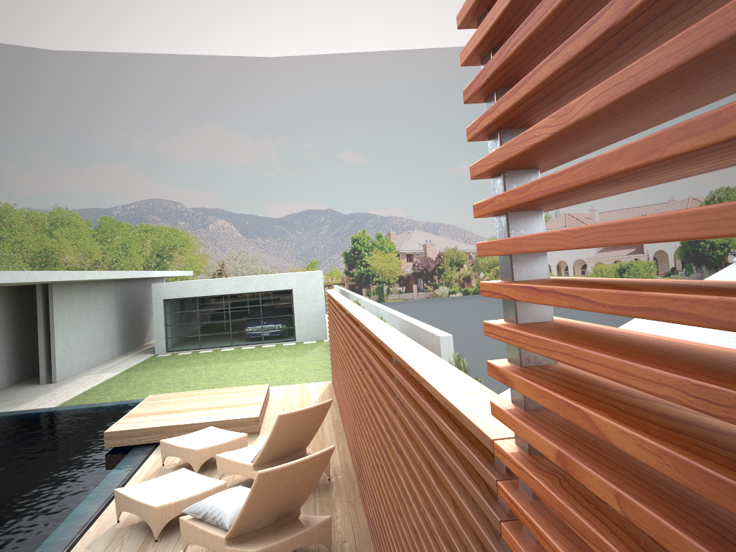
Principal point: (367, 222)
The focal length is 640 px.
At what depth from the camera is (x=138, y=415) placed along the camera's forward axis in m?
9.19

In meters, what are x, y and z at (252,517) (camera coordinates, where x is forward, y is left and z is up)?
(4.50, 0.82, -2.09)

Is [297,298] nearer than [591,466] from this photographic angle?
No

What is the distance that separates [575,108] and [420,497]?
202 cm

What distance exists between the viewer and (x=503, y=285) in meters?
1.23

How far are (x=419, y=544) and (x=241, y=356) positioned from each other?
20.3 meters

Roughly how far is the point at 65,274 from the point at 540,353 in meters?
17.2

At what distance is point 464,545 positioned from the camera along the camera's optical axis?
184cm

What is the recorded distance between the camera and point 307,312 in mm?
25756

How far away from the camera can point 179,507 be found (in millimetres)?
5392

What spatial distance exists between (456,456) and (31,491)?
6701mm

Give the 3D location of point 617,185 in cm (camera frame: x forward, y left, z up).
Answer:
(89, -35, 5)

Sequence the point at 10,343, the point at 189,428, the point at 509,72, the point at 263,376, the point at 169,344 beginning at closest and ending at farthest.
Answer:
the point at 509,72, the point at 189,428, the point at 263,376, the point at 10,343, the point at 169,344

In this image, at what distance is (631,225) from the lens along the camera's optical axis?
736 mm

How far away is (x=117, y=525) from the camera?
18.6ft

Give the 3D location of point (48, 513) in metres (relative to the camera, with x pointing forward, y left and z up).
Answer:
(6.13, 3.08, -2.81)

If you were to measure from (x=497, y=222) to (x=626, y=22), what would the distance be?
0.66 m

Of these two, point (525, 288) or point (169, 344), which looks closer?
point (525, 288)

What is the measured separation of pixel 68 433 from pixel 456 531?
9.18 metres

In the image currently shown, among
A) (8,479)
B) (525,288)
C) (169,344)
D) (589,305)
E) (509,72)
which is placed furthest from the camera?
(169,344)

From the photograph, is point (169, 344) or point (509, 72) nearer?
point (509, 72)

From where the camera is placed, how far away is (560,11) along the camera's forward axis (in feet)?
3.00

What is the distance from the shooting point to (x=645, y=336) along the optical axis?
0.96 m
